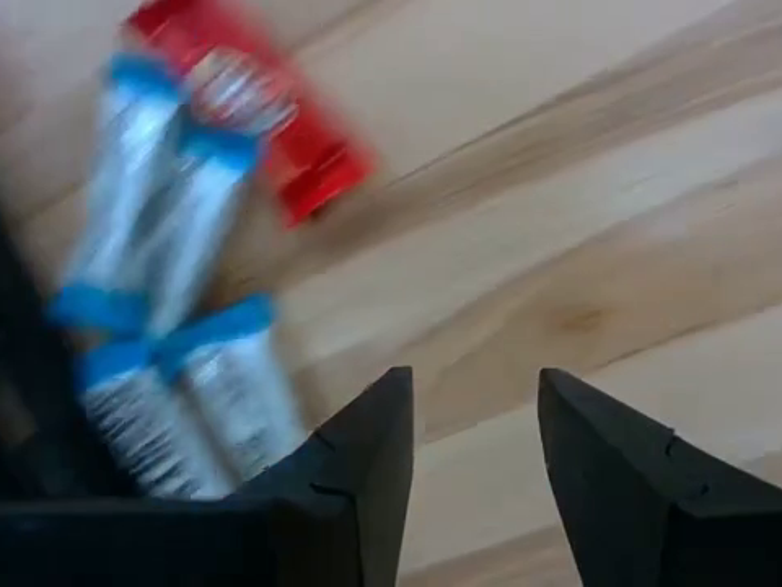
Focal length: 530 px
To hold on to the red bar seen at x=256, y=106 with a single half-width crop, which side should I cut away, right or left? Right.
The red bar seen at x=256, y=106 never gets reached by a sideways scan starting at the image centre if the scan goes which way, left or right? Right.
